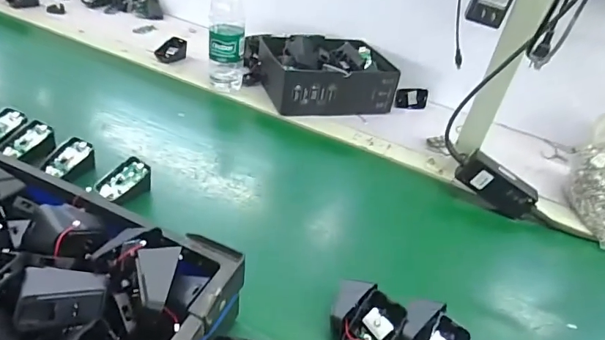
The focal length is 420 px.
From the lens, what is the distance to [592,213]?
2.110 feet

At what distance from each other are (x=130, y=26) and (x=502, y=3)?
0.87 metres

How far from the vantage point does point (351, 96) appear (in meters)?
0.81

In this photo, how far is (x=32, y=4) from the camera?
108.3 cm

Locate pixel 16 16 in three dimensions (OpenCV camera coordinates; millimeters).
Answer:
(-697, -374, 1028)

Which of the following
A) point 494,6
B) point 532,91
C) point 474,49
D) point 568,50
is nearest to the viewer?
point 494,6

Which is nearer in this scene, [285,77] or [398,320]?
[398,320]

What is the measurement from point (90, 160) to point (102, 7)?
28.55 inches

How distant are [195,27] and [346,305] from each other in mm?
924

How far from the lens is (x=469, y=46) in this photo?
0.92 metres

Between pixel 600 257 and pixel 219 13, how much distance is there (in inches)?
29.44

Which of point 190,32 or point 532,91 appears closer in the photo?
point 532,91

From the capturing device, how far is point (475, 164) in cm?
63.5

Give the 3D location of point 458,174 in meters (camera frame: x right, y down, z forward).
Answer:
(0.245, 0.006, 0.660)

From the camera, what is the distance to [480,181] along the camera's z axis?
0.64 metres

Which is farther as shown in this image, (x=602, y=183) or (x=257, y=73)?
(x=257, y=73)

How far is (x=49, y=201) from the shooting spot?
46.9 centimetres

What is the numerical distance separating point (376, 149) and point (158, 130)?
38.2 centimetres

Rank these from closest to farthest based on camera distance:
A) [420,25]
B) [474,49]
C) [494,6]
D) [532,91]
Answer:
[494,6] < [532,91] < [474,49] < [420,25]

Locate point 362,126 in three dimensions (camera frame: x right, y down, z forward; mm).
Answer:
(115, -84, 809)

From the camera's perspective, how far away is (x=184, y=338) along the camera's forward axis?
339mm

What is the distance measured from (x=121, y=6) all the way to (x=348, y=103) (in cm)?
72.9

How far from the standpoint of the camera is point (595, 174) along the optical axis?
64.6 centimetres
